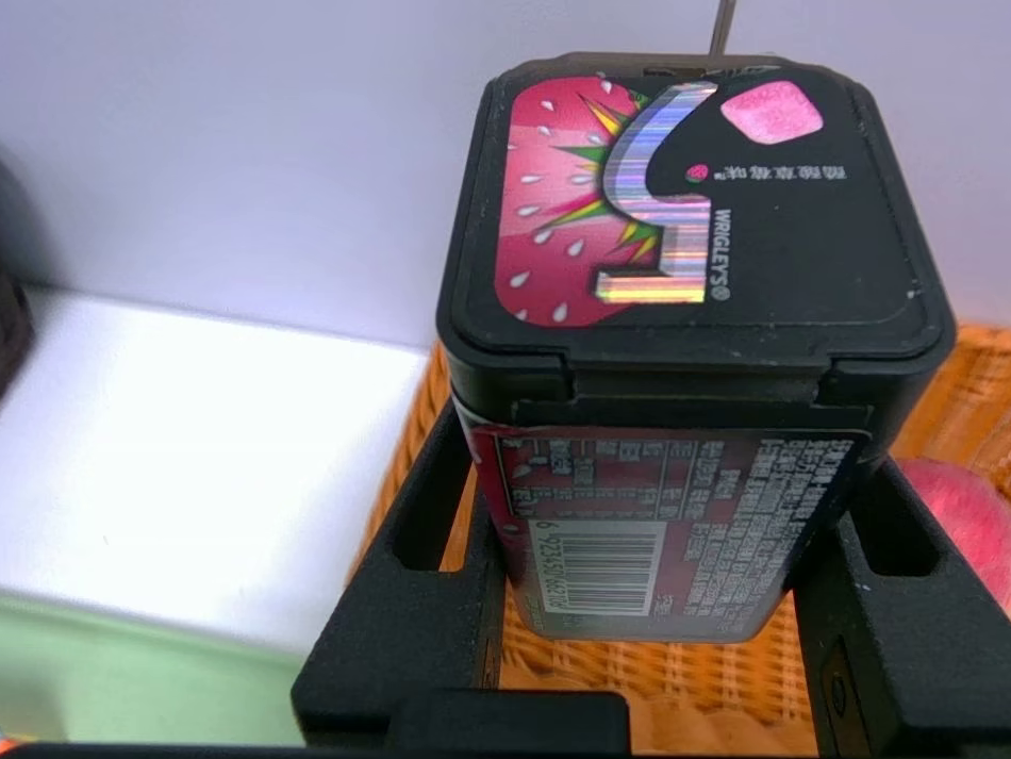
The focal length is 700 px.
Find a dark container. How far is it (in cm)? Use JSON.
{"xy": [696, 323], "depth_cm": 6.3}
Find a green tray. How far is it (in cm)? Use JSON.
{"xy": [48, 672], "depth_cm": 27.7}
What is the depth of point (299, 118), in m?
0.27
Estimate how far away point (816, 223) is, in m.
0.07
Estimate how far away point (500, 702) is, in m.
0.07
